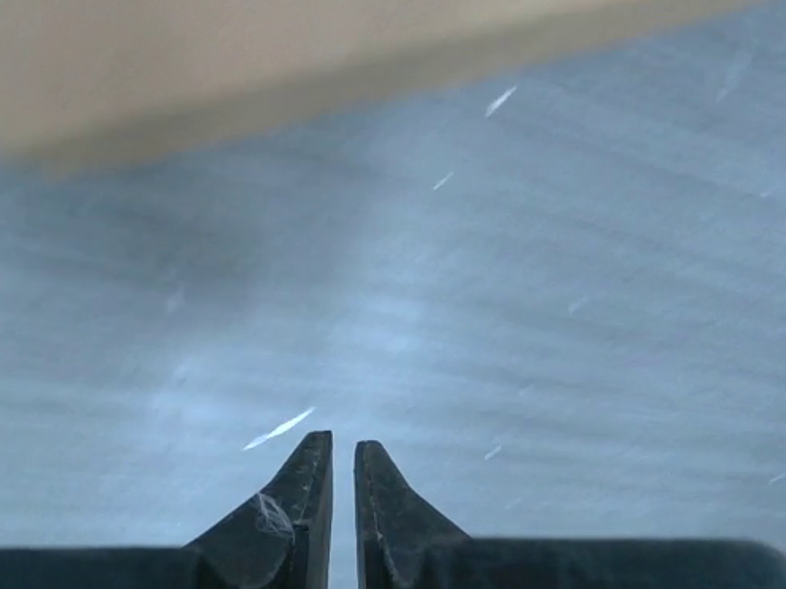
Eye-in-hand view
Query: The cardboard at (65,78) — how far ahead of the fingertips along the approach axis in mm? Leave out the unit.
Result: 70
Query: left or right of the jaws: the cardboard
Result: left
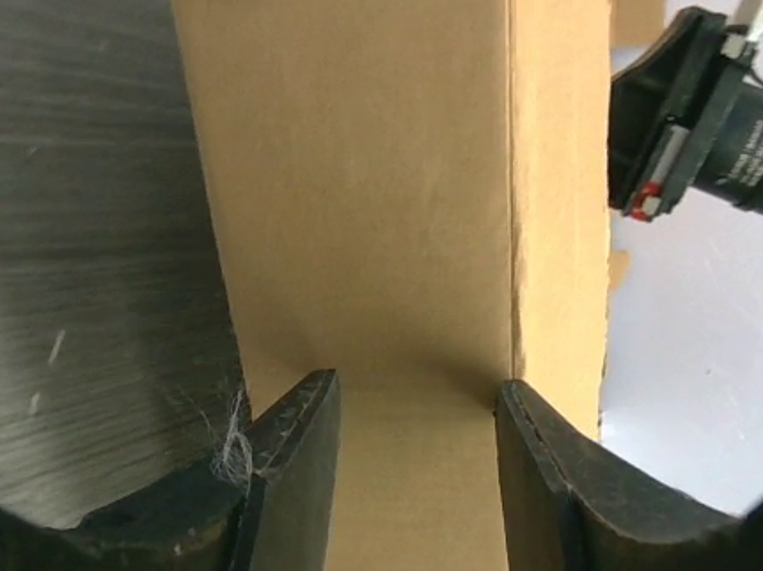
Query: The cardboard at (394,48) — how far ahead of the fingertips along the approach axis in mm? Leave out the unit.
Result: 33
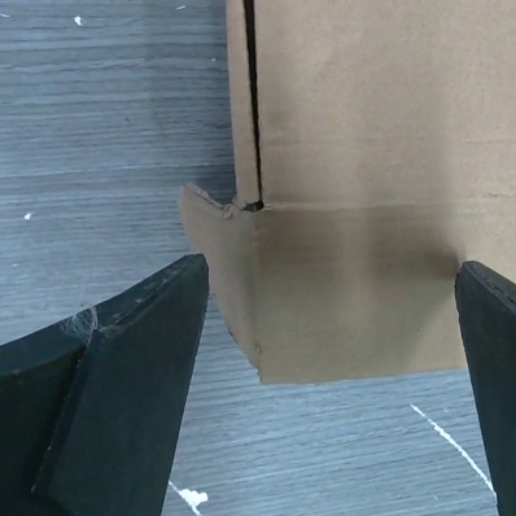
Query: The cardboard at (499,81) — how far ahead of the fingertips along the approach axis in mm? Leave out the unit.
Result: 42
